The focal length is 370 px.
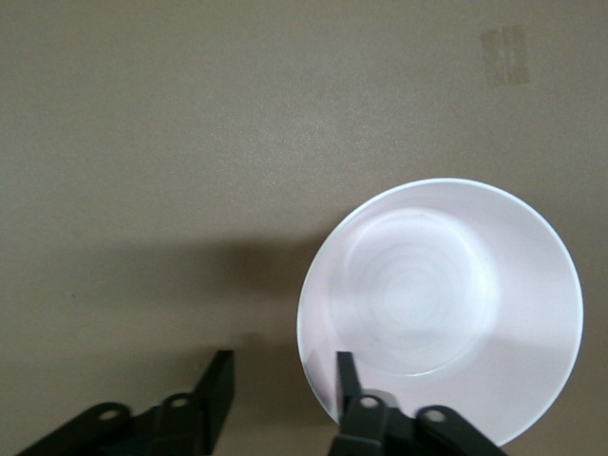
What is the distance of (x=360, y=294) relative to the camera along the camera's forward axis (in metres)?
0.189

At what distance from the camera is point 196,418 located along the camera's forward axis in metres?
0.108

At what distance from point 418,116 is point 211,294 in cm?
13.8

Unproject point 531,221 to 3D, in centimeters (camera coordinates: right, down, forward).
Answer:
(9.4, -0.4, 15.2)

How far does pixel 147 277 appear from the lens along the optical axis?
0.187m

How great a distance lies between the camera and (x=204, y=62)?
0.584 feet

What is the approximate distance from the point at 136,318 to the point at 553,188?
226 mm

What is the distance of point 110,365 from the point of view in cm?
19.1

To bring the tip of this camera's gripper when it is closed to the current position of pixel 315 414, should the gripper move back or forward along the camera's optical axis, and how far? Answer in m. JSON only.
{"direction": "forward", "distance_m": 0.033}

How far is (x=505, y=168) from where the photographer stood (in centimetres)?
18.8

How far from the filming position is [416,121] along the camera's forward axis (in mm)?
184

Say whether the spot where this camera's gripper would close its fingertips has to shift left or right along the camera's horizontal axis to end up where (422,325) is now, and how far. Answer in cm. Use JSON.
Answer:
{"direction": "right", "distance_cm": 7.1}

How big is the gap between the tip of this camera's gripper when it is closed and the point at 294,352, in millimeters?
30

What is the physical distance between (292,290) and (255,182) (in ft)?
0.190

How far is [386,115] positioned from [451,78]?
1.48 inches

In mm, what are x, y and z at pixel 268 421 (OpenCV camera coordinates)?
(-21, 102, 197)

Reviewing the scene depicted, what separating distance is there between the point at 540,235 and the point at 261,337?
0.139 meters

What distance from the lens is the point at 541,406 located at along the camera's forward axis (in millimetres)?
154

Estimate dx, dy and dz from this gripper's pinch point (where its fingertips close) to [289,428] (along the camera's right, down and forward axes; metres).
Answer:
(0.001, 0.044, 0.033)

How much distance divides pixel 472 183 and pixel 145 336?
17.2 cm

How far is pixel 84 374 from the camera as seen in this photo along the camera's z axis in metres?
0.191

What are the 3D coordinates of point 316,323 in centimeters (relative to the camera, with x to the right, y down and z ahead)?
(0.5, 4.4, 17.8)
